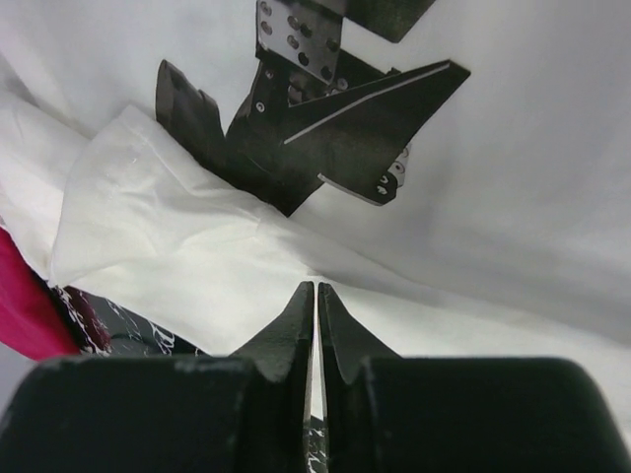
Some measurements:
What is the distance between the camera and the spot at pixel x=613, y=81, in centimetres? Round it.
That's 8 cm.

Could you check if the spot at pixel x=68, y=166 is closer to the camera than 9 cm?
No.

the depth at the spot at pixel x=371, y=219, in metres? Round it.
About 0.13 m from the camera.

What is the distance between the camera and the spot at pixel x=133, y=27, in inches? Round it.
It's roughly 6 in from the lens.

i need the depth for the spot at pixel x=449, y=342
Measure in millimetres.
Its depth is about 139 mm.

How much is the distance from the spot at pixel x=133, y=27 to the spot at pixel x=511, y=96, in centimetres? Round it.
I'd say 13 cm.

